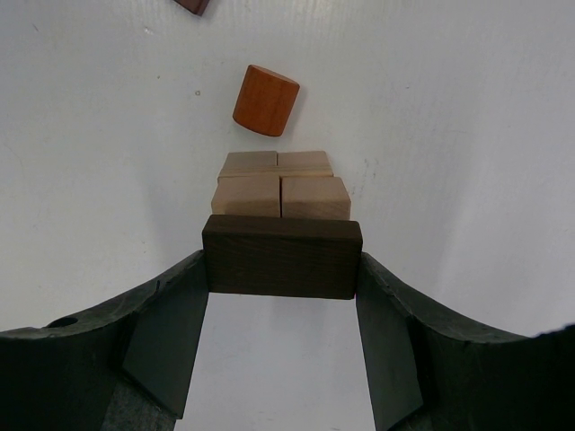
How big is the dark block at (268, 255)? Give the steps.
Actual size ≈ 6.0 cm
Edge pixels: (206, 253), (358, 260)
Apparent size = √((358 - 206)² + (260 - 253)²) = 152 px
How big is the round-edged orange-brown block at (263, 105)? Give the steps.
Actual size ≈ 3.0 cm
Edge pixels: (255, 131), (275, 73)
Apparent size = √((275 - 255)² + (131 - 73)²) = 61 px
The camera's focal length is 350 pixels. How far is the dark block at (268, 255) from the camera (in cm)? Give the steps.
Depth = focal length × actual size / apparent size = 350 × 6.0 / 152 = 13.8 cm
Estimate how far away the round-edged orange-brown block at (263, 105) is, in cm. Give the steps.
Depth = focal length × actual size / apparent size = 350 × 3.0 / 61 = 17.2 cm
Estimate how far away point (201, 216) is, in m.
0.236
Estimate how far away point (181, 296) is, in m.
0.112
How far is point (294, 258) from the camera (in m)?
0.137
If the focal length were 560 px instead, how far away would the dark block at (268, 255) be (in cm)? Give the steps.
Depth = focal length × actual size / apparent size = 560 × 6.0 / 152 = 22.1 cm
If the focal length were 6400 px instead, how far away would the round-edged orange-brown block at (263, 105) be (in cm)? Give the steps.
Depth = focal length × actual size / apparent size = 6400 × 3.0 / 61 = 314.8 cm
